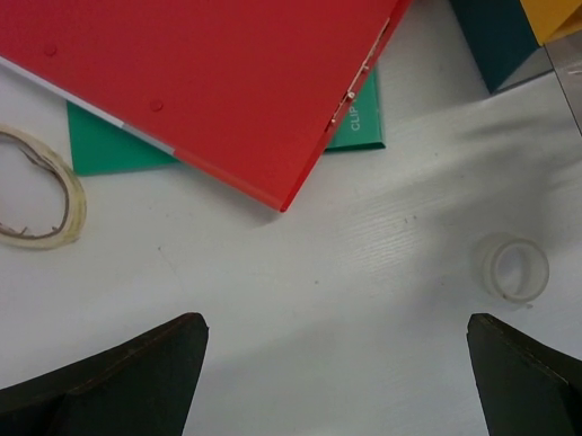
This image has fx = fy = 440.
If the camera had to face away from the green folder at x=103, y=148, which way would it rotate, right or left? -> right
The green folder at x=103, y=148 sits toward which compass direction, west or east, if this photo was taken with the camera level and looking north? -> west
